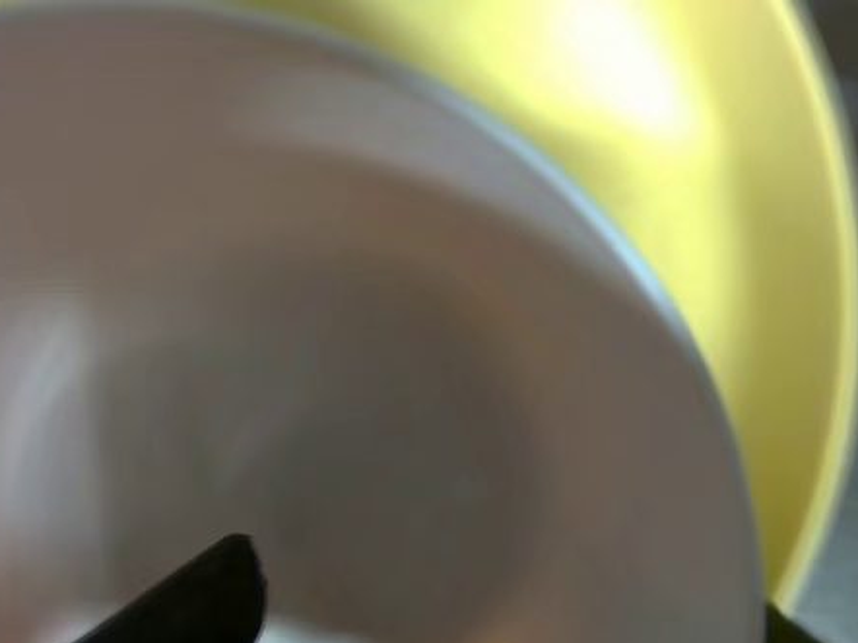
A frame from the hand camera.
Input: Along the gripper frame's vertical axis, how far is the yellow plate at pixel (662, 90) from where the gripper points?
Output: You'd move 65 mm up.
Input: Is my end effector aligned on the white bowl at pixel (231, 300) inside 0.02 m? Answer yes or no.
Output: No
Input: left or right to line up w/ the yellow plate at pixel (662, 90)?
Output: My answer: right.
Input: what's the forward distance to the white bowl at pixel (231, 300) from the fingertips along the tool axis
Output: Approx. 29 mm.
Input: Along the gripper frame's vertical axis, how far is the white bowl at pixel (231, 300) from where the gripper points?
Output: Move the gripper 33 mm up.
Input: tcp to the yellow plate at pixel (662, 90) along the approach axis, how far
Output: 42 mm ahead.
